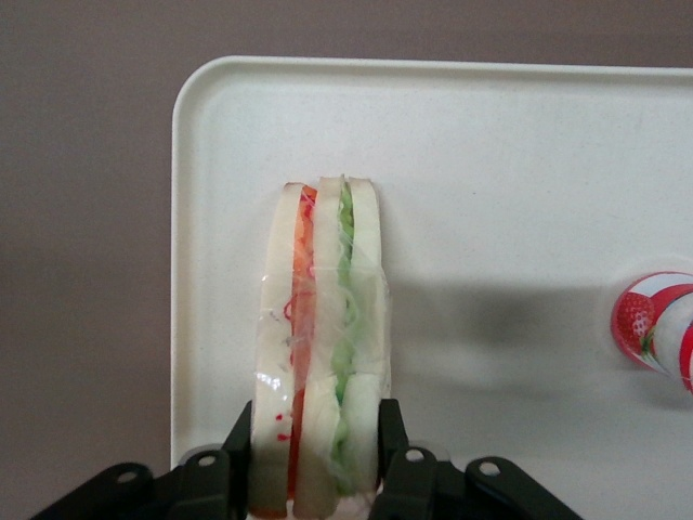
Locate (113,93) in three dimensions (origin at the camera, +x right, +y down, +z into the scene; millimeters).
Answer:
(-130, -95, 230)

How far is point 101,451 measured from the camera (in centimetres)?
26.0

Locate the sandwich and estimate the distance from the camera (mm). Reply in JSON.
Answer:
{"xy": [325, 358], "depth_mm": 145}

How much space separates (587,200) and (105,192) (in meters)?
0.259

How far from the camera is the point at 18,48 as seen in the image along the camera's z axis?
23.3 cm

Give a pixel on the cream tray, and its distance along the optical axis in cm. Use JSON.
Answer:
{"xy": [487, 163], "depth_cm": 21.0}

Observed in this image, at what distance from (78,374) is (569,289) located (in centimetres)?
28.6

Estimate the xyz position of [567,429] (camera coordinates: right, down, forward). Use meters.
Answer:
(0.116, 0.087, 0.221)

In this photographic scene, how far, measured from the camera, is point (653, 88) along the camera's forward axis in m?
0.196

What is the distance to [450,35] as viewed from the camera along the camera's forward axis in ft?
0.674

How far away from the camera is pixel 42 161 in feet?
0.787

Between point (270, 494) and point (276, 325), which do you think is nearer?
point (270, 494)

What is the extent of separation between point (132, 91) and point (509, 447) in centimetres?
28.2

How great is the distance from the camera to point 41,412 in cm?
26.2

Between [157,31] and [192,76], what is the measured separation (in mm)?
39

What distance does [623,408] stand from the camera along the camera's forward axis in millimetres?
217

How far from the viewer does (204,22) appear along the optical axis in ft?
0.719

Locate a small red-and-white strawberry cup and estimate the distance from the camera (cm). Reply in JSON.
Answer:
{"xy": [654, 325], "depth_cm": 17.8}

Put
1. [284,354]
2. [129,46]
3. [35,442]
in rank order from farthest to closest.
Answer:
[35,442], [129,46], [284,354]

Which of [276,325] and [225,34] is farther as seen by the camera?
[225,34]
